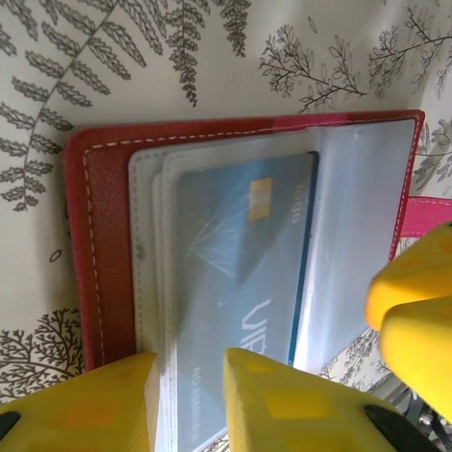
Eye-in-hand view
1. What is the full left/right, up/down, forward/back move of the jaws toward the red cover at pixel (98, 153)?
Left 0.018 m, up 0.054 m and forward 0.003 m
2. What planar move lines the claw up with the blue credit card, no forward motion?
Right 0.013 m and up 0.032 m
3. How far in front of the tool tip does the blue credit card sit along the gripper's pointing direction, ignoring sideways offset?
0.022 m
